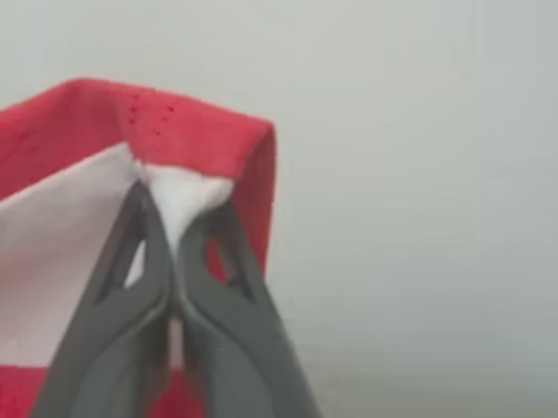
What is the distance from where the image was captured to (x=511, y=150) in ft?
1.41

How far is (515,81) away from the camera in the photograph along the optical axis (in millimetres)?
416

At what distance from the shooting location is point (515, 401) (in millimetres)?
347

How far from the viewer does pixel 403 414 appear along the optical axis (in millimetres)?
336

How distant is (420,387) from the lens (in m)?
0.35

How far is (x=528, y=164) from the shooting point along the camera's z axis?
1.409 feet

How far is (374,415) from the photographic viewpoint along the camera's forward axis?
1.091 ft
